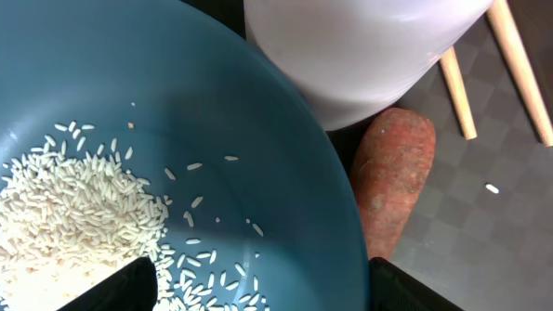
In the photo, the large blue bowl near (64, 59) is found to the left of the gripper.
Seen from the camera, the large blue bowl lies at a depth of 4.6 inches.
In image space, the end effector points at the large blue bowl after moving up.
